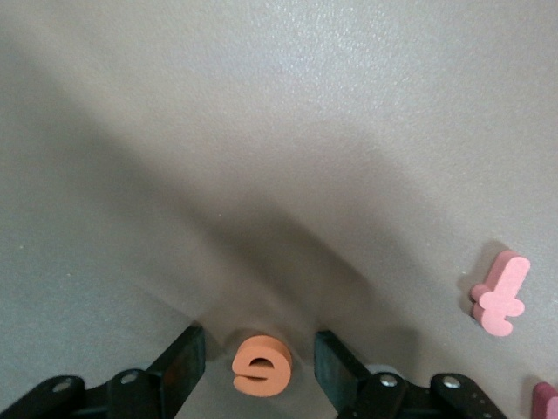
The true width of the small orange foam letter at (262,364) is 25mm.
